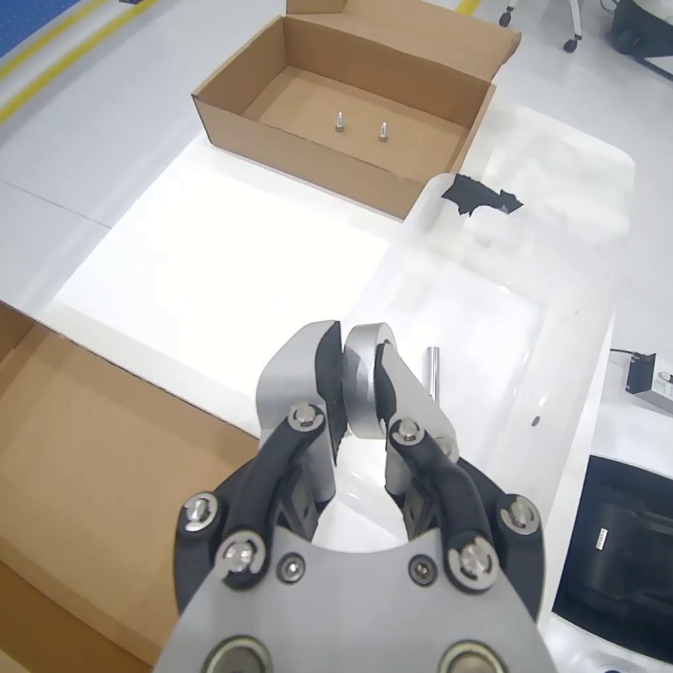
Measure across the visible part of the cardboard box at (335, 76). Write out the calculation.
Actual size ≈ 32.9 cm
Opposite edges: (248, 42), (474, 131)
Apparent size = √((474 - 248)² + (131 - 42)²) = 243 px
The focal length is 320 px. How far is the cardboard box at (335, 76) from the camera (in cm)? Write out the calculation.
Depth = focal length · actual size / apparent size = 320 · 32.9 / 243 = 43.3 cm
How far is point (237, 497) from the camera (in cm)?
7.4
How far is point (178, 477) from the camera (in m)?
0.288
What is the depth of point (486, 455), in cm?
31.1
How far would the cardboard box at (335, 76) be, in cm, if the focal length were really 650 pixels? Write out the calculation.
Depth = focal length · actual size / apparent size = 650 · 32.9 / 243 = 88.0 cm
